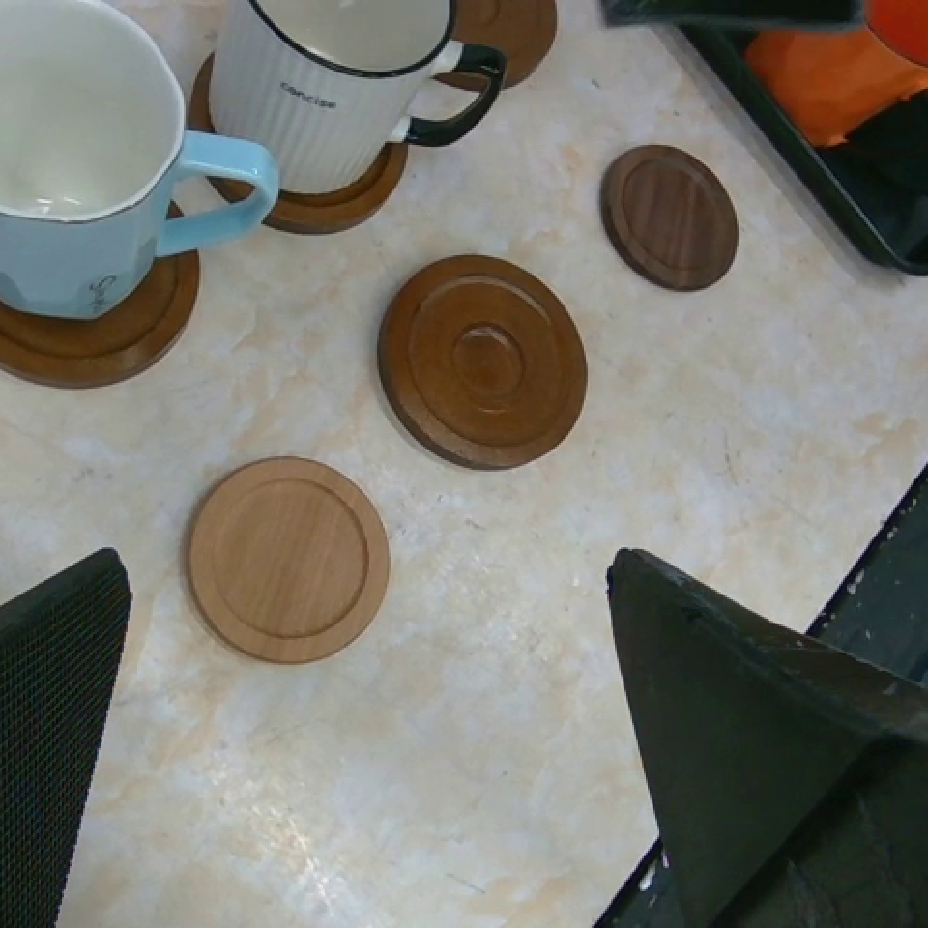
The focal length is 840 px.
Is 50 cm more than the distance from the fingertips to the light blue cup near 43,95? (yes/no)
Yes
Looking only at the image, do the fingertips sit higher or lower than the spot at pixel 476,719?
Higher
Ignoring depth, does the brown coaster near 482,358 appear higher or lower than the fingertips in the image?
Higher
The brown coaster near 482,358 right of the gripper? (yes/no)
Yes
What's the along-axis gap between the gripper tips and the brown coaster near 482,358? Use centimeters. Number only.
22.8
